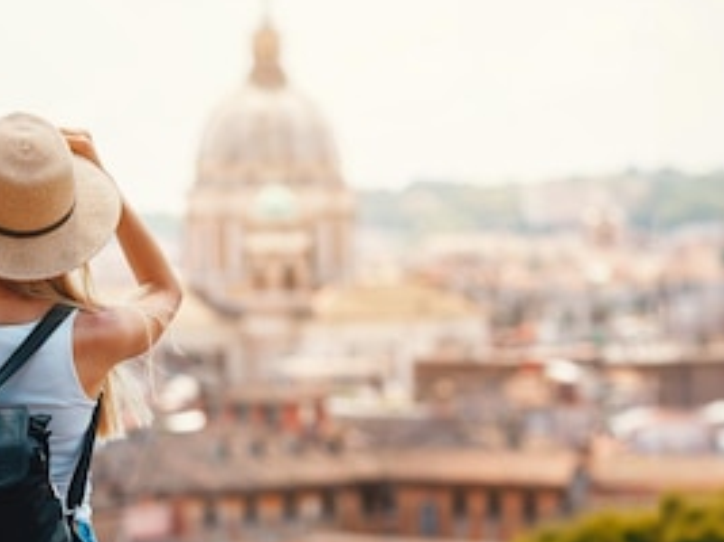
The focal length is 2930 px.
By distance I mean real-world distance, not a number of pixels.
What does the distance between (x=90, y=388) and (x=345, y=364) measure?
5768cm

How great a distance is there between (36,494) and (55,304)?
235mm

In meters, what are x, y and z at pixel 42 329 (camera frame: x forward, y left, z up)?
(2.88, 0.32, -0.06)

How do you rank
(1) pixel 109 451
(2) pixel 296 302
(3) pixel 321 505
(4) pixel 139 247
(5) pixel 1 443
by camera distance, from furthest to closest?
(2) pixel 296 302, (3) pixel 321 505, (1) pixel 109 451, (4) pixel 139 247, (5) pixel 1 443

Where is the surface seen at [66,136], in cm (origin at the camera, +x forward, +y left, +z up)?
(312, 32, 14)

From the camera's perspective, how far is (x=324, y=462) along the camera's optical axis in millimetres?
41276

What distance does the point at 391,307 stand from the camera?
65664 millimetres

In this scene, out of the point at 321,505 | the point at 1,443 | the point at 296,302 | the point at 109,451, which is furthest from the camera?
the point at 296,302

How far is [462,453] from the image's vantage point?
41115mm

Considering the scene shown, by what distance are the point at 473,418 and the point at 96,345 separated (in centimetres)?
4399

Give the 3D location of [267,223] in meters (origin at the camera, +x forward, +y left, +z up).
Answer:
(65.53, 2.12, 1.06)

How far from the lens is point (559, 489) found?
39.3m

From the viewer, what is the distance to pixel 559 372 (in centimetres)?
5756

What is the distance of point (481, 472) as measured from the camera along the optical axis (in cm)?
4038

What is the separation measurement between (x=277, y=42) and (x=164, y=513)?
33791 mm

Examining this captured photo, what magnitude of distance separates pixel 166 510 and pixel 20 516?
33977mm

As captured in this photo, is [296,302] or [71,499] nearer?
[71,499]

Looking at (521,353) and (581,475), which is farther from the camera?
(521,353)

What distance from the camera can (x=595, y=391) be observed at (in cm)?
5542

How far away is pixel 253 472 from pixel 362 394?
16901 mm

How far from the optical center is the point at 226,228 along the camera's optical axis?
6699cm

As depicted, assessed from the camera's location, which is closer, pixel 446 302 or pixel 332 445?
pixel 332 445

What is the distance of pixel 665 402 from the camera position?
58.5 m
